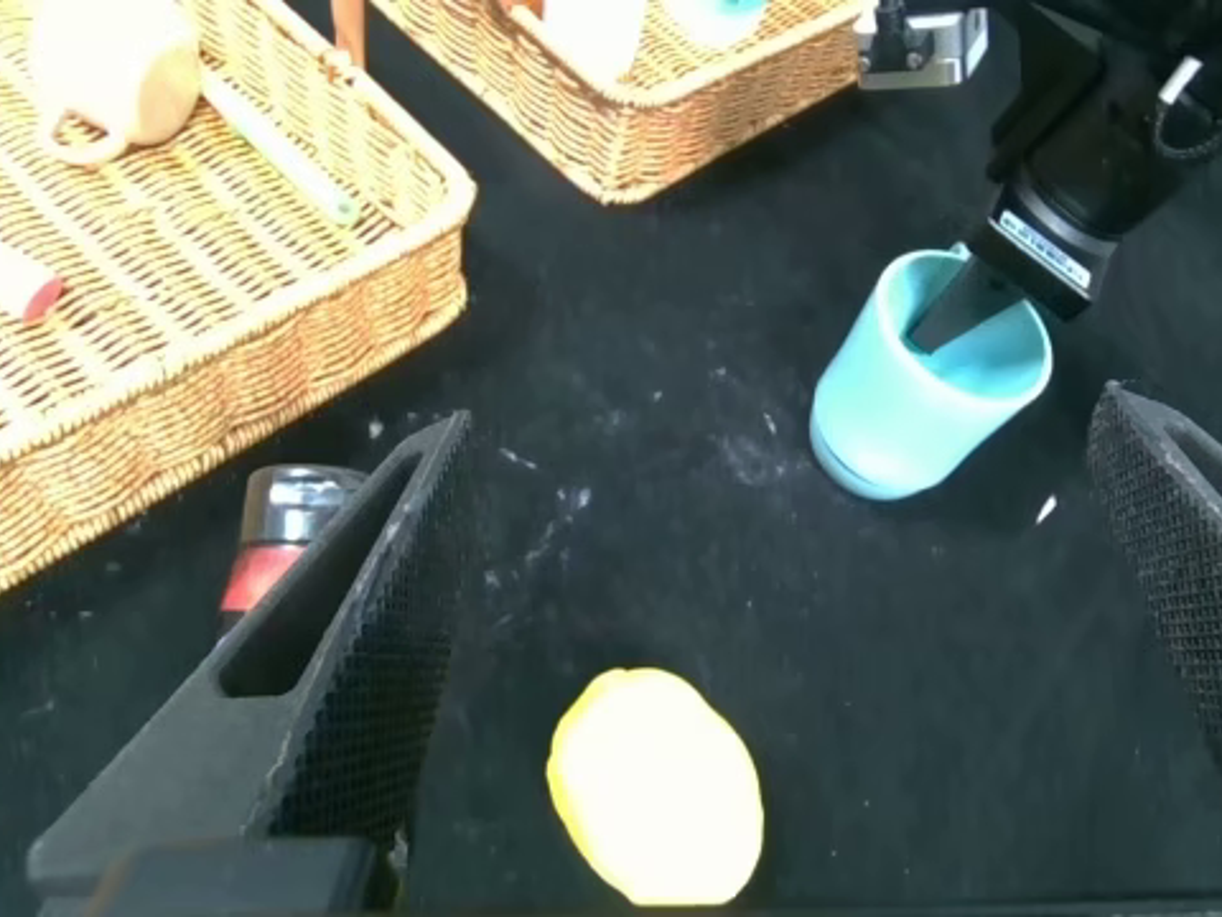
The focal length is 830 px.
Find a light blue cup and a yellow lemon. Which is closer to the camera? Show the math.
Light blue cup: pixel (925, 383), depth ~ 31.6 cm
Yellow lemon: pixel (655, 783), depth ~ 25.2 cm
Compare the depths: 25.2 < 31.6
Closer to the camera: yellow lemon
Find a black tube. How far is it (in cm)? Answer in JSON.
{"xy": [278, 510], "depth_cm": 26.8}
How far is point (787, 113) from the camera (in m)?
0.526
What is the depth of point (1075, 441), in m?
0.448
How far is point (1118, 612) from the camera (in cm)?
39.6
